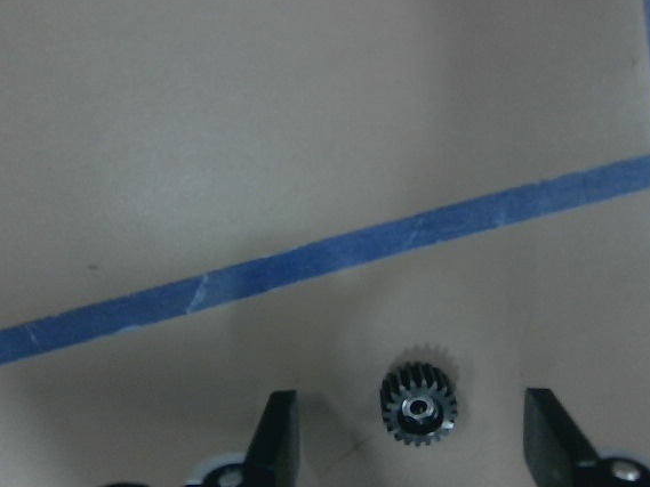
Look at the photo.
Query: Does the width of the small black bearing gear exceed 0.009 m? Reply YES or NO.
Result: YES
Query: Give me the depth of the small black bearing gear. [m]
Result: Roughly 0.154 m from the viewpoint.
